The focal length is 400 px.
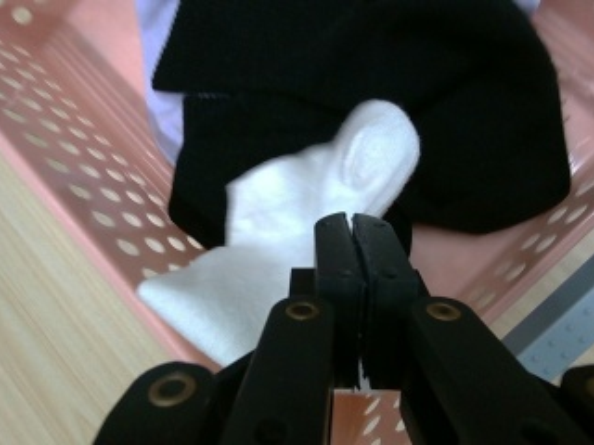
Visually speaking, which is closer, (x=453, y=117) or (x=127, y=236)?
(x=127, y=236)

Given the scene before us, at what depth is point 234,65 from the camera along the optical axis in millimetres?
198

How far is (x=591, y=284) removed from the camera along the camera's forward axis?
101 millimetres

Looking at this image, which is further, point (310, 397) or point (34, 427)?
point (34, 427)

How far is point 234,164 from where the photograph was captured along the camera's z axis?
0.180 m

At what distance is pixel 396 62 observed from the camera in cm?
17.1

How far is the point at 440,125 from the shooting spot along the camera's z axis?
17.7 centimetres

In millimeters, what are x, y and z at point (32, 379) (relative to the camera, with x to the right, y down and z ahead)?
(-155, 92, 242)

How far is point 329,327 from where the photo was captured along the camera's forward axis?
6.7 centimetres

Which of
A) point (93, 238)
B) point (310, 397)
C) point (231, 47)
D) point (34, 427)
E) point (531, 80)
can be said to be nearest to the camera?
point (310, 397)

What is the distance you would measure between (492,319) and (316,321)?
0.097 metres

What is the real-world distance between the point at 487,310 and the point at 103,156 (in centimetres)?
18.1

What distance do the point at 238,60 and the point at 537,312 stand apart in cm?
16.8

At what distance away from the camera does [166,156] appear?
22.0 cm

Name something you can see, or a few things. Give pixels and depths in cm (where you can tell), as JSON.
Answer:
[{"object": "black sock", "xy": [368, 75], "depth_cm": 17.2}, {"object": "white sock", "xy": [294, 203]}]

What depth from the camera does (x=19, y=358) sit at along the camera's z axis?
245 mm

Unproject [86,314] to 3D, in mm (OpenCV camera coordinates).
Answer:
(-120, 52, 235)

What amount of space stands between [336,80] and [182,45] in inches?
3.58
